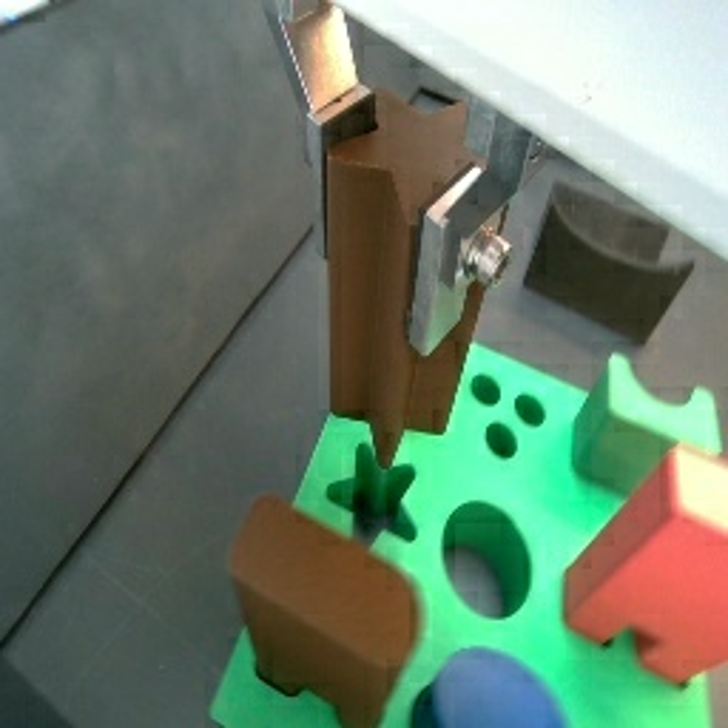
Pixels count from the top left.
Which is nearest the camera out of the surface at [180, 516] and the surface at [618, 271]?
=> The surface at [180, 516]
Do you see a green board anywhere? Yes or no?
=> Yes
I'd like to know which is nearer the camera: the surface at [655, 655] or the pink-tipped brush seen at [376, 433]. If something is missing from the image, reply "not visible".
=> not visible
